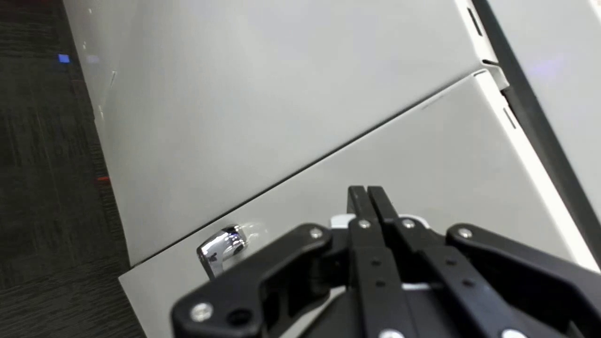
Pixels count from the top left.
### At what distance from the camera does the point at <4, 250> appear? Roughly is fine.
approximately 828 mm

### how far away is the point at <257, 98> from the camera in this shot
Roughly is fine.
approximately 358 mm

### From the camera, how far is the point at <493, 47>? Roughly is fine.
approximately 209 mm

### Judge whether the point at <582, 135> lies more than 400 mm away from the camera.
no

### Give me the range from the camera to the point at <565, 182>. Roughly is fine.
approximately 195 mm

### How much distance separates the camera from the point at <197, 189>? Roughly is fine.
approximately 511 mm

### How far from the point at <582, 135> is the point at <257, 98>? Roughly is fine.
approximately 268 mm

